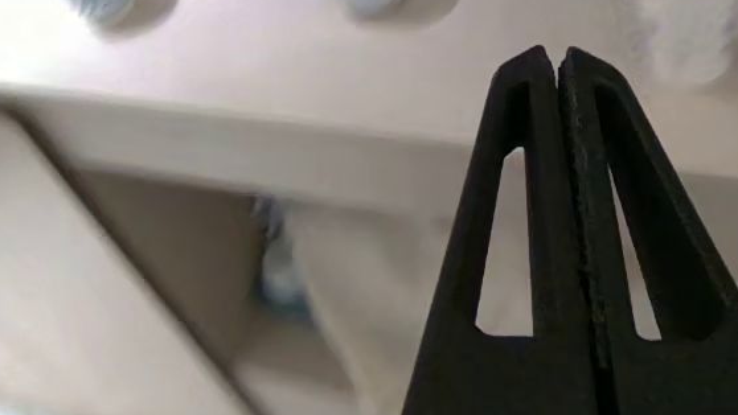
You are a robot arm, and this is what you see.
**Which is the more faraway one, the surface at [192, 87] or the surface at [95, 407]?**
The surface at [95, 407].

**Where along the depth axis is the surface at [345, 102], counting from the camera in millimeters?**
About 633mm.

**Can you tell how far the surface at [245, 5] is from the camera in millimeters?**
About 762mm.

